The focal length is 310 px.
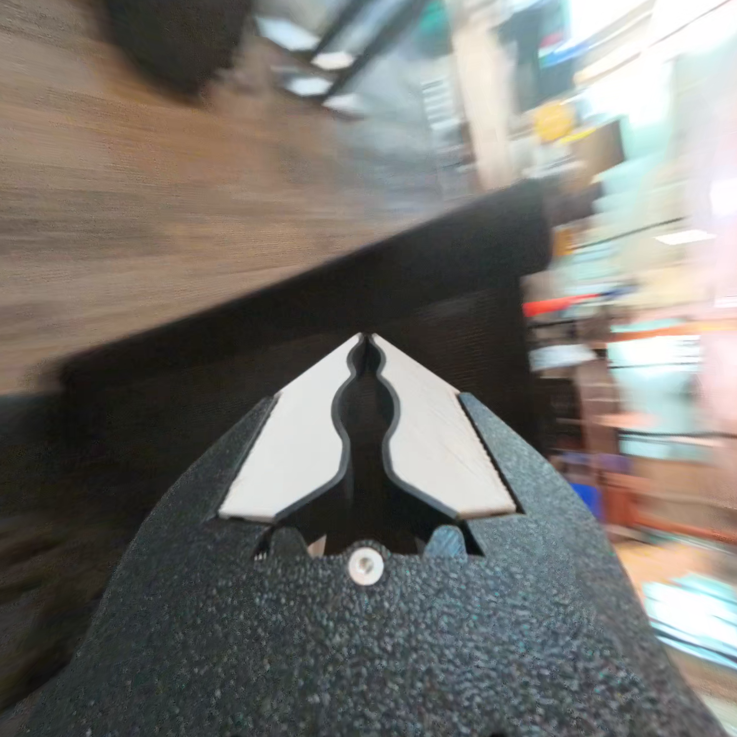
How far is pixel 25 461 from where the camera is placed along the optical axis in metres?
0.363

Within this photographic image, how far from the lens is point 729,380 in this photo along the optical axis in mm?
3414

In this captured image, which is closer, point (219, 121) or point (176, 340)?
point (176, 340)

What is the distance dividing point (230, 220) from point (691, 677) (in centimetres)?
438.6

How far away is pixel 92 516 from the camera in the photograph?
0.362 metres

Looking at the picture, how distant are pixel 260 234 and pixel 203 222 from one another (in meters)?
0.208

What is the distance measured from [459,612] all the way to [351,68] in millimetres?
1920

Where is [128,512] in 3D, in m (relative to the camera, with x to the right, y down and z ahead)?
(-0.281, 0.169, 0.363)

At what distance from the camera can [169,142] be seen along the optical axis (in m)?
0.962

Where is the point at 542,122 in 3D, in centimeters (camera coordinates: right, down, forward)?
(129.0, -182.5, 229.2)

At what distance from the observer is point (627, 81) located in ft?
11.539

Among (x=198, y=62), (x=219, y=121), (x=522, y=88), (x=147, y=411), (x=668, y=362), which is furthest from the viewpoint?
(x=668, y=362)

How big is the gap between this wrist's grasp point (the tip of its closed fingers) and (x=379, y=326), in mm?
18

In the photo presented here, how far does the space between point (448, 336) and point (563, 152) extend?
2969 mm

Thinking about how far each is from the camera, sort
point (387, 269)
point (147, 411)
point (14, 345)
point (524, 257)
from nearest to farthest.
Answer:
point (524, 257) → point (387, 269) → point (147, 411) → point (14, 345)

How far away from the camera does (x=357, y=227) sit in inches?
64.42

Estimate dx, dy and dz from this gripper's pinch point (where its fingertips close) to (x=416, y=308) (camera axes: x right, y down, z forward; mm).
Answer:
(25, -16, 4)

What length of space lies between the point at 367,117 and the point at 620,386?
385.1 centimetres

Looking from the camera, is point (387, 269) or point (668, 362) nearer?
point (387, 269)

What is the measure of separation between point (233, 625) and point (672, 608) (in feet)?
15.551

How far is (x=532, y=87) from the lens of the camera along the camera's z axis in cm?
209.2

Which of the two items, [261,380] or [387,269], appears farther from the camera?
[261,380]

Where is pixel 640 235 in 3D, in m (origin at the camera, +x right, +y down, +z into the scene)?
(3.974, -1.944, 4.519)

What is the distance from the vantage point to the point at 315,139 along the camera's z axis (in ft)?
4.773

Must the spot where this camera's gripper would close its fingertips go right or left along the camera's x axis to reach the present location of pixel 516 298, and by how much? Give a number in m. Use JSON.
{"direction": "right", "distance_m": 0.067}

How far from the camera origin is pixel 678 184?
3.667m

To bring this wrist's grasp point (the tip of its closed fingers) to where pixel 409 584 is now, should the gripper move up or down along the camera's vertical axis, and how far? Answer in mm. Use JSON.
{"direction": "down", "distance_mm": 49}
